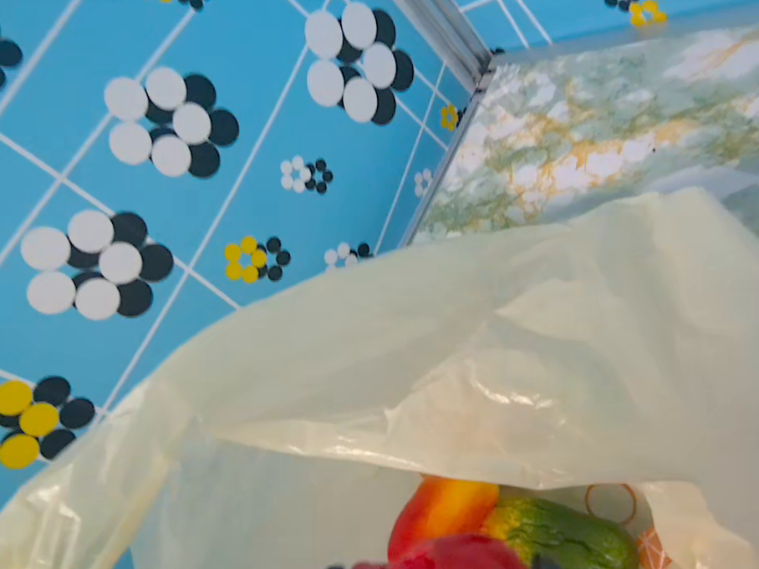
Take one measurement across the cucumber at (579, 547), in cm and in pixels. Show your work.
Real size ~ 9.3 cm
Endpoints: (487, 516), (638, 567)
Size in pixels = sqrt((638 - 487)**2 + (567 - 516)**2) = 159 px
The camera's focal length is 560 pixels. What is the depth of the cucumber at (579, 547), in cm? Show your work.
Depth = focal length * real size / size in pixels = 560 * 9.3 / 159 = 32.8 cm
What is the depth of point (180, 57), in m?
0.530
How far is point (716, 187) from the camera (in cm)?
41.9
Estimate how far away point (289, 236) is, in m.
0.627
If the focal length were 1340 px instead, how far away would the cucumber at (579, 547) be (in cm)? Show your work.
Depth = focal length * real size / size in pixels = 1340 * 9.3 / 159 = 78.4 cm
